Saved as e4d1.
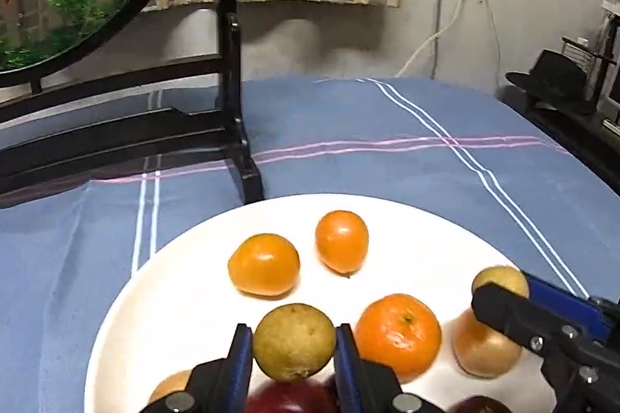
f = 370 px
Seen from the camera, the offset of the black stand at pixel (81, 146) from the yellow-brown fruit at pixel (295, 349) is 189 mm to the left, 116 mm up and 180 mm forward.
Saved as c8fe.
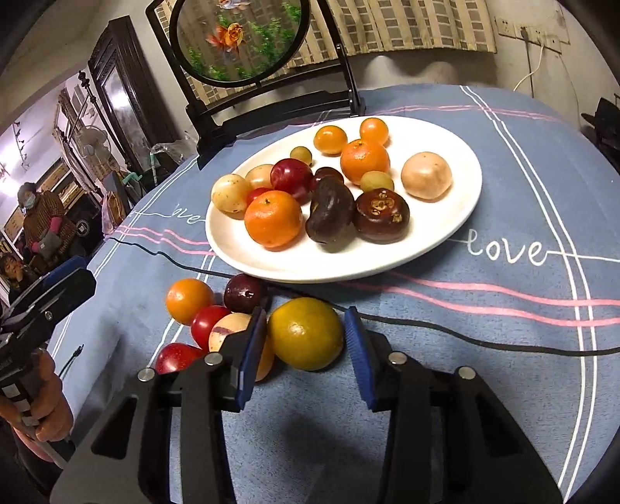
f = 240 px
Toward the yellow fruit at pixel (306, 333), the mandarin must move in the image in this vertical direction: down.
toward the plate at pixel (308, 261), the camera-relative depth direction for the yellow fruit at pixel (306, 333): farther
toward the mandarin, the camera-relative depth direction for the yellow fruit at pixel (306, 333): farther
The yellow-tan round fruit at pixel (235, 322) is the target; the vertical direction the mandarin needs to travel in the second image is down.
